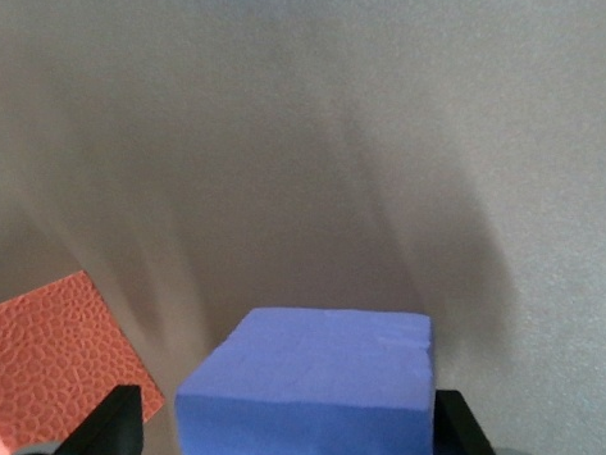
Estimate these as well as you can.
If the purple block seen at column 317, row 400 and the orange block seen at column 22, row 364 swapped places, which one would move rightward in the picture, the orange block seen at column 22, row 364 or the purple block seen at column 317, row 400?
the orange block

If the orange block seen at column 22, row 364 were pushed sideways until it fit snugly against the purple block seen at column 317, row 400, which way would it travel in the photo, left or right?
right

